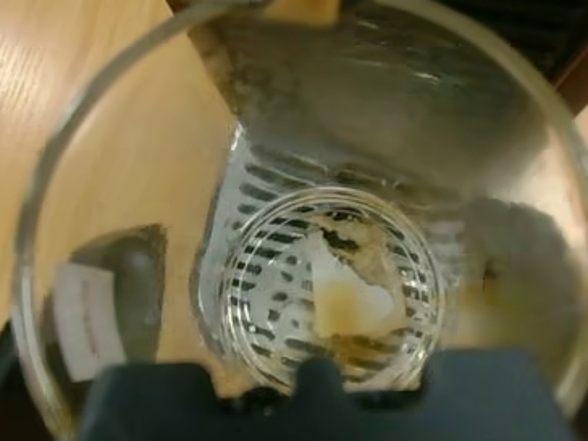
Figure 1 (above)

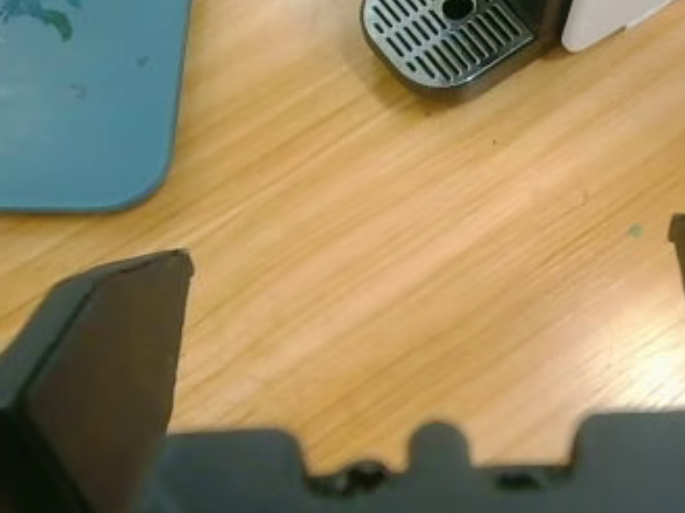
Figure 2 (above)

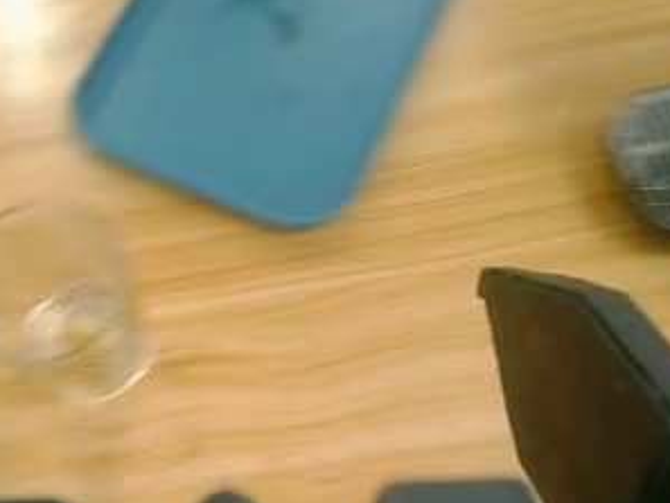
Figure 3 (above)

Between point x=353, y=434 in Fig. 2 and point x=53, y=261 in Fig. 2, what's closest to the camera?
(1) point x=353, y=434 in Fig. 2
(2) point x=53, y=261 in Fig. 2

1

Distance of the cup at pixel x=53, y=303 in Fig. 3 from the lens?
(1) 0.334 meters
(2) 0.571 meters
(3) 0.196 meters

1

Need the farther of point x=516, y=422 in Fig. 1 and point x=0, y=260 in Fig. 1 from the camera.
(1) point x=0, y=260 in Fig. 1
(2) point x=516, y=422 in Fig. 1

1

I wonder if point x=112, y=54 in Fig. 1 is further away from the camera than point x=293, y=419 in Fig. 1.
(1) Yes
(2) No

1

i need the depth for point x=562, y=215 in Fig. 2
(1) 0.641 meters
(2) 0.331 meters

2

